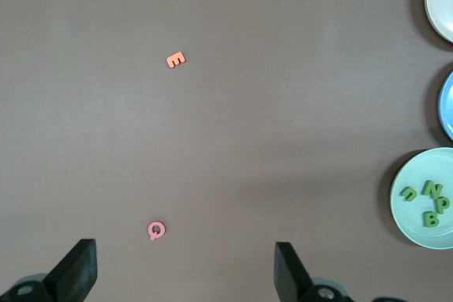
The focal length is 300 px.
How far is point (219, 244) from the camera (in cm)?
60.6
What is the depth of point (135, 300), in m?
0.61
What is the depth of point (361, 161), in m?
0.60
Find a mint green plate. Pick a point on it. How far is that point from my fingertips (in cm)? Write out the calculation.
Where the fingertips would meet: pixel (186, 256), depth ≈ 16.4 cm
Mint green plate: pixel (433, 165), depth ≈ 59.1 cm
Ahead = object depth - fingertip depth = 59.1 - 16.4 = 42.7 cm
Right of the fingertips ≈ 45.9 cm
Down from the fingertips ≈ -1.6 cm
Straight-line distance = √(ahead² + right² + down²) = √(42.7² + 45.9² + (-1.6)²) = 62.7 cm
